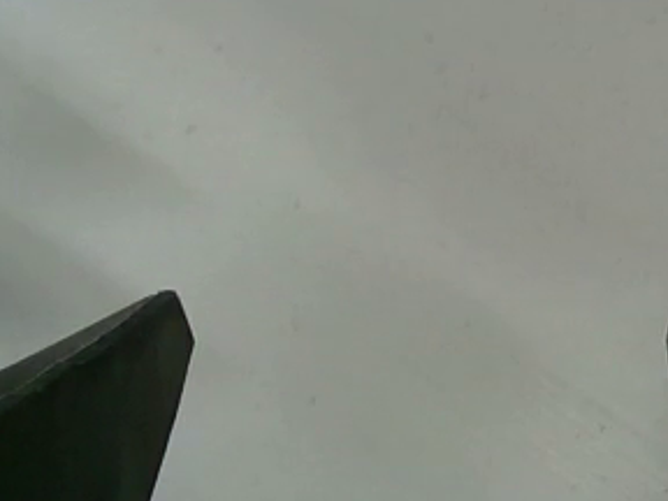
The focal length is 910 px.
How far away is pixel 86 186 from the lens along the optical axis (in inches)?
17.58

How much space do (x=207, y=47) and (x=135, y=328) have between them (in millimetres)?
347

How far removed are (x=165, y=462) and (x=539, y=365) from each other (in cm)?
16.2

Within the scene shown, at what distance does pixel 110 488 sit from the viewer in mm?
126

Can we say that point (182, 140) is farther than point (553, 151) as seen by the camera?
Yes

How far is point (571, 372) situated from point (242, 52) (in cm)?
22.3

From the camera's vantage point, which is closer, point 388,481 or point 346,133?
point 388,481

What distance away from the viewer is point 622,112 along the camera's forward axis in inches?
16.06

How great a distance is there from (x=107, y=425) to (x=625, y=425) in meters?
0.286

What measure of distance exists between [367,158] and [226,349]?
107 millimetres

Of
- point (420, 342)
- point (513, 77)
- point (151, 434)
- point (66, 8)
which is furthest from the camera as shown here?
point (66, 8)

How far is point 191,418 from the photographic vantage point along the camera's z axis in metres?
0.401

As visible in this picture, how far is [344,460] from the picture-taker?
1.253ft

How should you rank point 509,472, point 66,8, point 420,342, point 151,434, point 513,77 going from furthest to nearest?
point 66,8 → point 513,77 → point 420,342 → point 509,472 → point 151,434

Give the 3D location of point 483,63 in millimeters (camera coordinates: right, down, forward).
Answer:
(72, -90, 429)

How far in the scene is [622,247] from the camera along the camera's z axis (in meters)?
0.388

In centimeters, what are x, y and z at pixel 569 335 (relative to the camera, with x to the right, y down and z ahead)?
(10.1, 3.6, 38.0)

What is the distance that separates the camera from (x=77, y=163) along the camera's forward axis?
0.452 meters

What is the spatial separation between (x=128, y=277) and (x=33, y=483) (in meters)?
0.329

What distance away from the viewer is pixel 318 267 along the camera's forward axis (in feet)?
1.351

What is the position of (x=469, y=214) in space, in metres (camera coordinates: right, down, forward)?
(0.062, -0.016, 0.406)

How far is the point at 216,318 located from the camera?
16.27 inches

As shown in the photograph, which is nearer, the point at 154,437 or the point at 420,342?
the point at 154,437
